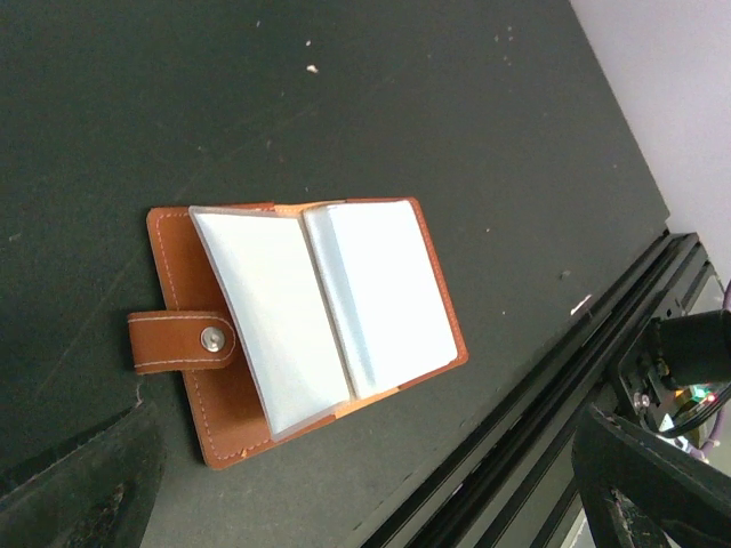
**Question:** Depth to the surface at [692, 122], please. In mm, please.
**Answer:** 585

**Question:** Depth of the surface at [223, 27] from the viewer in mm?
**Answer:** 228

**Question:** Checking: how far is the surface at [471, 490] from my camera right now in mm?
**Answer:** 251

